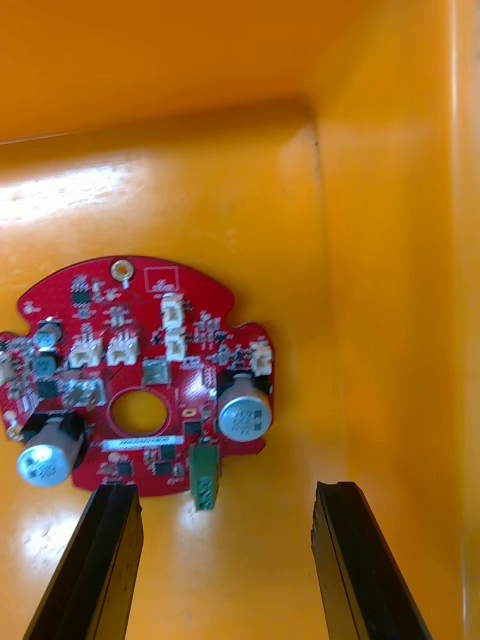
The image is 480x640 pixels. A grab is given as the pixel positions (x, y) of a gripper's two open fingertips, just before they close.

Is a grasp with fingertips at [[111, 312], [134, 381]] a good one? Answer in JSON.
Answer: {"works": true}

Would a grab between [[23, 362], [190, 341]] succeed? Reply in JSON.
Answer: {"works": false, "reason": "blocked"}

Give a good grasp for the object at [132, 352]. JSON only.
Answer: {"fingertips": [[94, 307], [118, 392]]}

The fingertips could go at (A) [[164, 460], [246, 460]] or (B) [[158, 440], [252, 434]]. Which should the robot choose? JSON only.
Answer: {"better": "A", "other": "slips"}

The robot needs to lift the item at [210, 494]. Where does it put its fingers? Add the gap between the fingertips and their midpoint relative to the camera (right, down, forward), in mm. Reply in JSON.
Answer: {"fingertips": [[160, 469], [250, 467]], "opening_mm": 32, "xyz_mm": [-9, 56, 138]}

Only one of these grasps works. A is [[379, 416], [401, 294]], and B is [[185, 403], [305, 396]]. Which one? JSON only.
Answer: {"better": "B", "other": "misses"}

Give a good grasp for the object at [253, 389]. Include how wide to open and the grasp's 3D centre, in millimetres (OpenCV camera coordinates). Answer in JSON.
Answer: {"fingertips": [[182, 386], [308, 377]], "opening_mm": 41, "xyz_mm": [5, 23, 127]}

